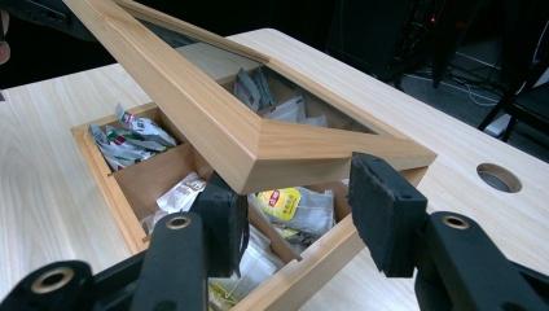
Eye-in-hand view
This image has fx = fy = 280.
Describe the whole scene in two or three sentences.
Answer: A wooden box with divided compartments full of small packets sits on a pale wood-grain table, its framed lid tilted open. Black gripper fingers come in from the bottom edge, on either side of the lid's corner. The background is dark, with some cables on the floor and a round hole in the tabletop at right.
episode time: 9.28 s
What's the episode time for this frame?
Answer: 9.28 s
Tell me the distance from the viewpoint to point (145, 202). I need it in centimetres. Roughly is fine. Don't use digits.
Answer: twenty-five centimetres
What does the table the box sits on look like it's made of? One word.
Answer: Wood
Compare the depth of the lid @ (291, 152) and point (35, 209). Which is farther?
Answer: point (35, 209)
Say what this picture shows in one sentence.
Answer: A black gripper is at the open, tilted lid of a wooden box with compartments holding small packets, on a light table.
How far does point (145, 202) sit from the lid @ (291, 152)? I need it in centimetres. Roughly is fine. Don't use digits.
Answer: twenty-one centimetres
